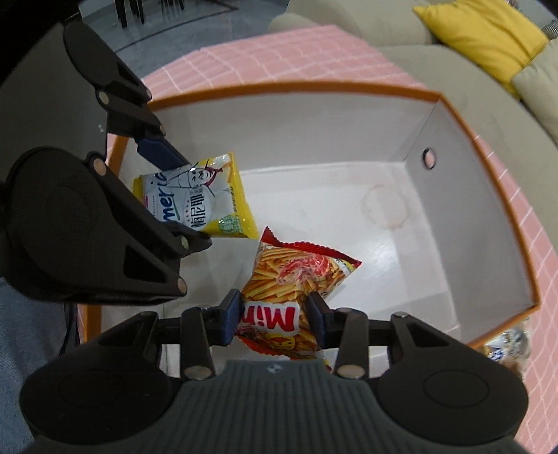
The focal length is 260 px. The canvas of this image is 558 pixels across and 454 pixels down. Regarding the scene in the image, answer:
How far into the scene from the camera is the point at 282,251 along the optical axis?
0.151m

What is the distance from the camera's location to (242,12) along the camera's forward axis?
1.423 m

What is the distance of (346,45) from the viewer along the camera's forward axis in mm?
426

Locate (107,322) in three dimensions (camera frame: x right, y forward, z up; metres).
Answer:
(-0.102, 0.128, -0.052)

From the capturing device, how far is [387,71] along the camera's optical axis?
394 mm

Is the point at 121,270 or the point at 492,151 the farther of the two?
the point at 492,151

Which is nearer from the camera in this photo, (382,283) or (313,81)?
(313,81)

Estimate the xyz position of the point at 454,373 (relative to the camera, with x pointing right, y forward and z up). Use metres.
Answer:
(0.046, 0.048, -0.035)

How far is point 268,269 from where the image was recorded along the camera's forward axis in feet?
0.473

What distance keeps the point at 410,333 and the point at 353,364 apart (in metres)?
0.028

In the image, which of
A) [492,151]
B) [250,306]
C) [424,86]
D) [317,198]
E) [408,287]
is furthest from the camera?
[424,86]

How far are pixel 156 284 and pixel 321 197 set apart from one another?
212mm

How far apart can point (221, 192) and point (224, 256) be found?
0.076 m

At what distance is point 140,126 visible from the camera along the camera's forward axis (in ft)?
0.412

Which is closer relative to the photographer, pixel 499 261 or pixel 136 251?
pixel 136 251

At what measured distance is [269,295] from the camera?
0.135 meters

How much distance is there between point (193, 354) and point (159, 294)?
0.120 ft

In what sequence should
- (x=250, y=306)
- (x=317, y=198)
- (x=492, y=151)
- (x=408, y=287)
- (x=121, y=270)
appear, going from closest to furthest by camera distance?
(x=121, y=270) < (x=250, y=306) < (x=408, y=287) < (x=317, y=198) < (x=492, y=151)

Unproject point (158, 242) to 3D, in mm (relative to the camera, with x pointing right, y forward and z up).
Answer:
(-52, 108, -3)

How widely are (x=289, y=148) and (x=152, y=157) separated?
0.487 feet

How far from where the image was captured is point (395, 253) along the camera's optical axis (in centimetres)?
24.7

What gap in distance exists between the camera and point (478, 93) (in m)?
0.397

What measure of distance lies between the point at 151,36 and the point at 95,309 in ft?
6.937
